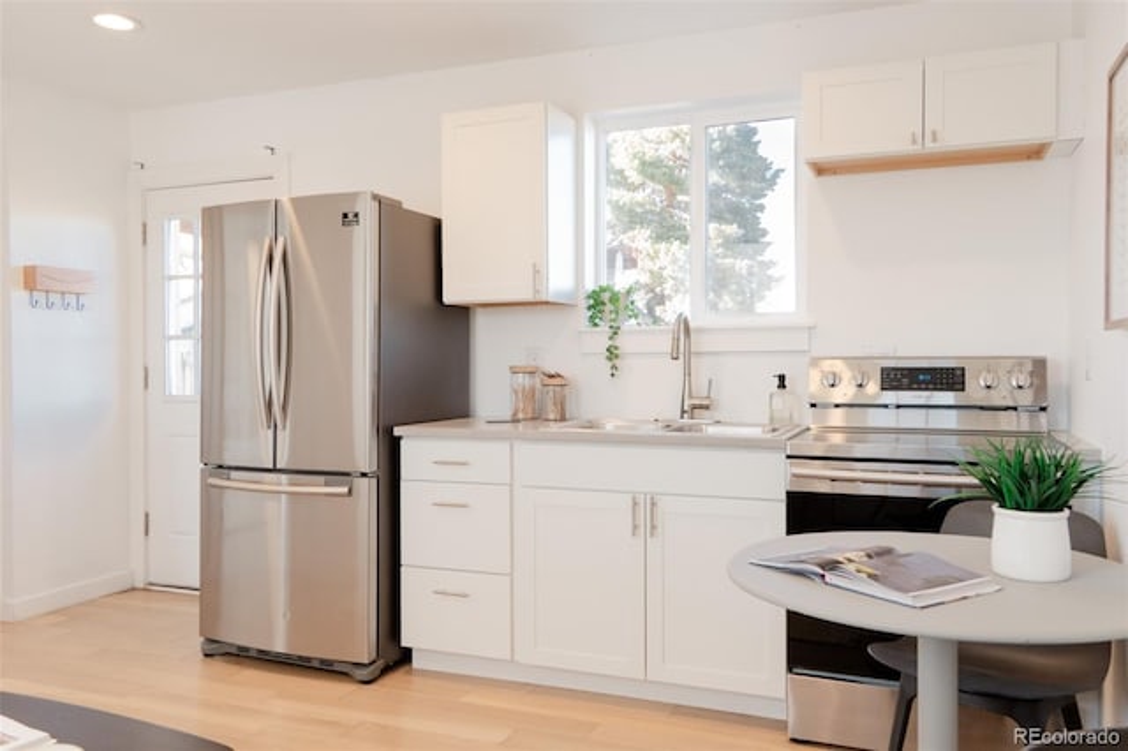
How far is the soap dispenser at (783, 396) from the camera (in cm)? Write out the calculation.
Opposite edges: (780, 373), (782, 426)
True size ≈ 19.6 cm
Size in pixels = √((782 − 780)² + (426 − 373)²) = 53 px
Focal length ≈ 870 px
Distance from the camera = focal length × true size / size in pixels = 870 × 19.6 / 53 = 321.7 cm
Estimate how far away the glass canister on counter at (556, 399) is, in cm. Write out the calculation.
Opposite edges: (554, 371), (554, 421)
True size ≈ 19.7 cm
Size in pixels = 421 − 371 = 50 px
Distance from the camera = focal length × true size / size in pixels = 870 × 19.7 / 50 = 342.8 cm
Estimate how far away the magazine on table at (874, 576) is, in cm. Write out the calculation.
Opposite edges: (749, 562), (1000, 588)
True size ≈ 40.1 cm
Size in pixels = √((1000 − 749)² + (588 − 562)²) = 252 px
Distance from the camera = focal length × true size / size in pixels = 870 × 40.1 / 252 = 138.4 cm
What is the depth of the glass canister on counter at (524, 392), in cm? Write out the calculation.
Opposite edges: (523, 364), (525, 421)
True size ≈ 22.4 cm
Size in pixels = √((525 − 523)² + (421 − 364)²) = 57 px
Distance from the camera = focal length × true size / size in pixels = 870 × 22.4 / 57 = 341.9 cm
